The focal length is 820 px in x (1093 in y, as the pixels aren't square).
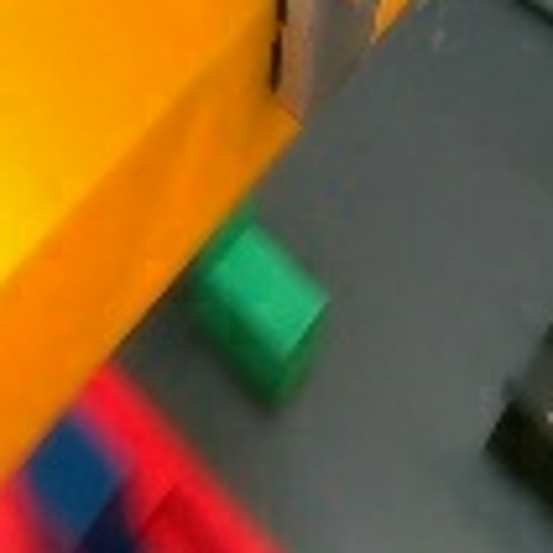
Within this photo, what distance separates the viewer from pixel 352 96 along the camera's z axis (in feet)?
1.731

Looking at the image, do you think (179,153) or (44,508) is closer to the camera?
(179,153)

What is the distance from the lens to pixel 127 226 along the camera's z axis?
0.133 meters

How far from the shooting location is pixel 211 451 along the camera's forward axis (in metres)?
0.424

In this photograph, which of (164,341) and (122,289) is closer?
(122,289)

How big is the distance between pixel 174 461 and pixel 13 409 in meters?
0.237

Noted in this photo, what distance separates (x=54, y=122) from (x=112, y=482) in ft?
0.634

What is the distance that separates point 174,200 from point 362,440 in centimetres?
30.7

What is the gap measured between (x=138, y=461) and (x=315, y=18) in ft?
0.831

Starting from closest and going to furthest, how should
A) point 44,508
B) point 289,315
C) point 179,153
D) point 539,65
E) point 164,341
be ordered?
point 179,153 < point 44,508 < point 289,315 < point 164,341 < point 539,65

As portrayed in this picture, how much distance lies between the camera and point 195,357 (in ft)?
1.456

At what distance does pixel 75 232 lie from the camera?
0.390ft

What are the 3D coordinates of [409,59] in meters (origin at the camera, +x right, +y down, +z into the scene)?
(0.087, -0.108, 0.545)

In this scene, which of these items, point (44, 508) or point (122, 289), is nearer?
point (122, 289)

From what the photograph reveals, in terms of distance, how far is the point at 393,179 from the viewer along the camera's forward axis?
0.505 metres

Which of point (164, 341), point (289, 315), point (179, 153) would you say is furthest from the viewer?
point (164, 341)

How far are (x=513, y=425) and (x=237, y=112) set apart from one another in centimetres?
30.0

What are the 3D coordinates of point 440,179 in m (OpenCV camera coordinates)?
(0.098, -0.045, 0.508)

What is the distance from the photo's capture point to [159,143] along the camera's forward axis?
12.8 centimetres

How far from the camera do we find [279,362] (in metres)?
0.407

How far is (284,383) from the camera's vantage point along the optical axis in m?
0.419

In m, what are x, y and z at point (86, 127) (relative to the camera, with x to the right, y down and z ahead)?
(-0.029, -0.017, 0.122)
